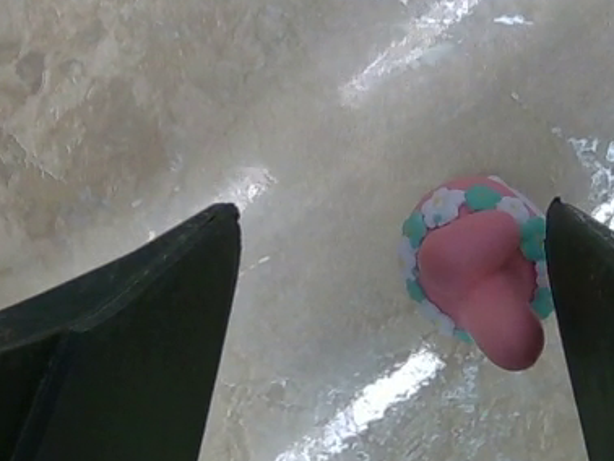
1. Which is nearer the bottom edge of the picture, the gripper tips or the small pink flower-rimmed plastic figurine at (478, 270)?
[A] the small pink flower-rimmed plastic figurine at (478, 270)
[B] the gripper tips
[A]
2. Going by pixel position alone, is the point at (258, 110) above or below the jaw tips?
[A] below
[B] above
[B]
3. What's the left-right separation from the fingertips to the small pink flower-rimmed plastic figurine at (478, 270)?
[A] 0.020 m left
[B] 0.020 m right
[B]
